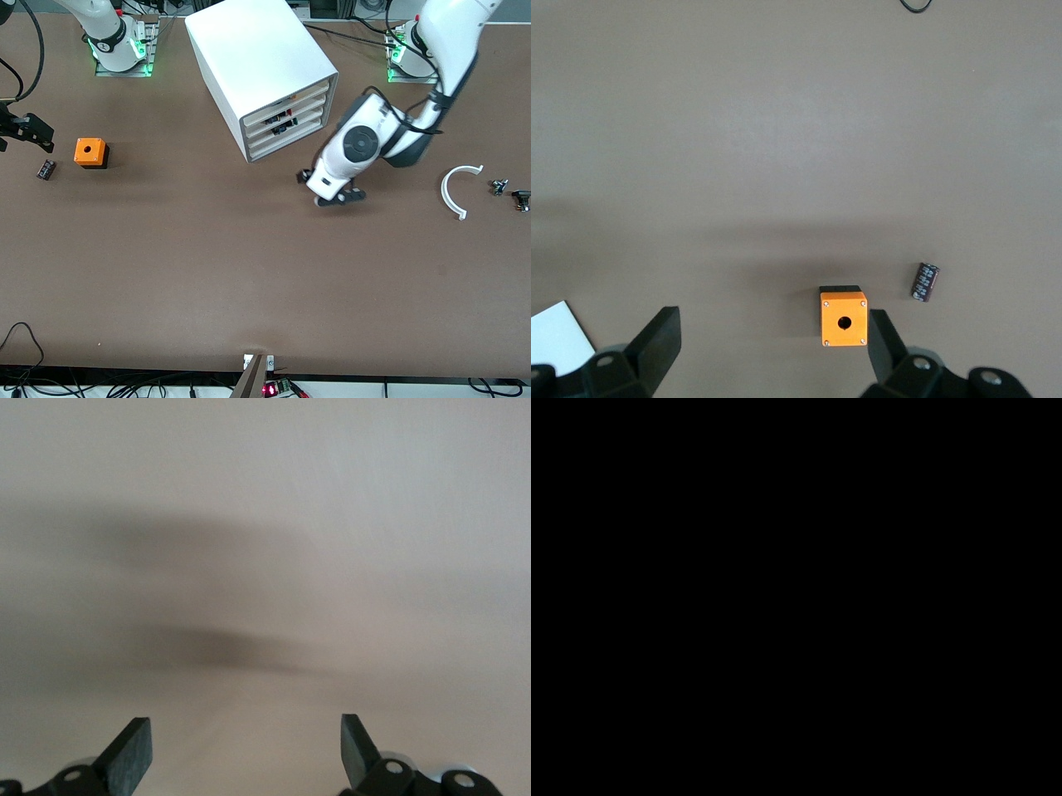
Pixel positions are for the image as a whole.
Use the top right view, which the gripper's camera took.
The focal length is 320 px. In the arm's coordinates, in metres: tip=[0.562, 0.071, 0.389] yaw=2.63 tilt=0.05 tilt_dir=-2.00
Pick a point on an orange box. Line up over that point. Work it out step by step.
Orange box: at (843, 317)
Where the gripper would land: (791, 220)
Gap right in the image ≈ 0.085 m
Gap up in the image ≈ -0.156 m
Image right, in the arm's axes = (cos(yaw), sin(yaw)) = (cos(2.63), sin(2.63)) = (-0.872, 0.490)
Image up, in the arm's axes = (-sin(yaw), cos(yaw)) = (-0.490, -0.872)
Move = gap right * image right + gap up * image up = 0.085 * (-0.872, 0.490) + (-0.156) * (-0.490, -0.872) = (0.002, 0.178) m
New position = tip + move = (0.562, 0.071) + (0.002, 0.178) = (0.564, 0.249) m
Length of the move = sqrt(0.002^2 + 0.178^2) = 0.178 m
Lined up before moving (within 0.02 m)? 0.178 >= 0.02, so no
